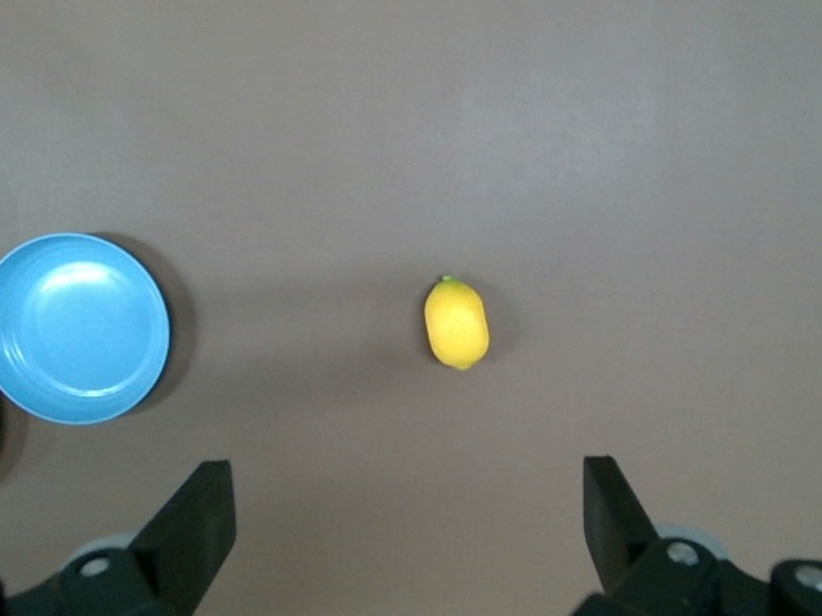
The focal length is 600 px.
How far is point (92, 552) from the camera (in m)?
0.106
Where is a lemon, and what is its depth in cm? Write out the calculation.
Location: (454, 308)
Edges: (446, 275), (465, 369)
Size in the image = √((465 − 446)² + (369 − 275)²) = 96 px
Real size ≈ 9.1 cm
Distance from the camera = focal length × real size / size in the image = 600 × 9.1 / 96 = 56.9 cm
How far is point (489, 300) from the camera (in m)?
0.615
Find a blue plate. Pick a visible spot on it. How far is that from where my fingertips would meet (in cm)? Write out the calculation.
Where the fingertips would meet: pixel (410, 466), depth ≈ 16.4 cm
Blue plate: pixel (71, 327), depth ≈ 61.1 cm
Forward = object depth − fingertip depth = 61.1 − 16.4 = 44.7 cm
Right of the fingertips ≈ -38.1 cm
Down from the fingertips ≈ 2.1 cm
Total distance = √(forward² + right² + down²) = √(44.7² + (-38.1)² + 2.1²) = 58.8 cm
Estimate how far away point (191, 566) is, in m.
0.124
